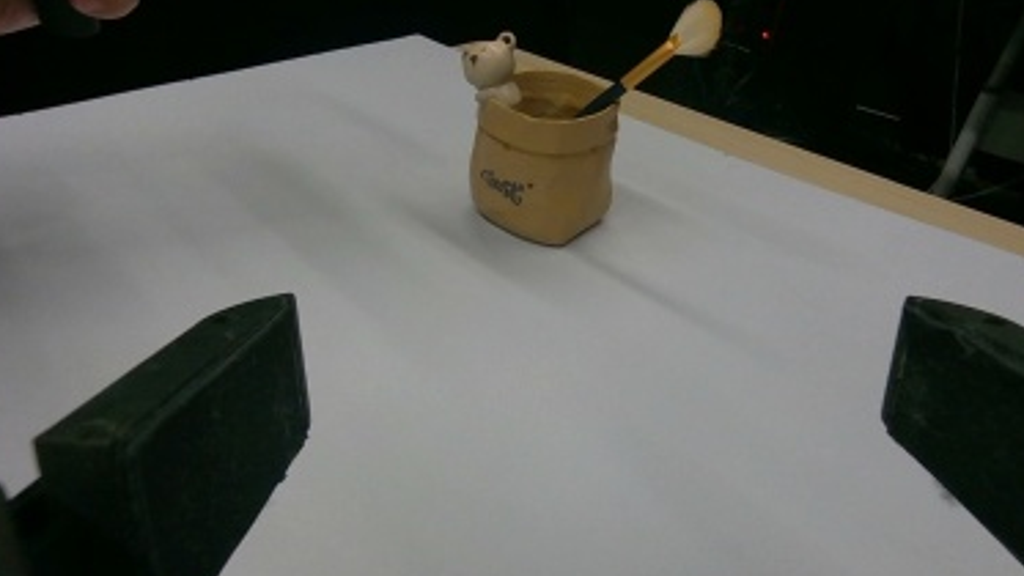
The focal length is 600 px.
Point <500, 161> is 0.047 meters above the work surface.
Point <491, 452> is 0.000 meters above the work surface.
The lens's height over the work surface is 0.189 meters.
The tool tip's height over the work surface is 0.117 meters.
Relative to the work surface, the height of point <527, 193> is 0.033 meters.
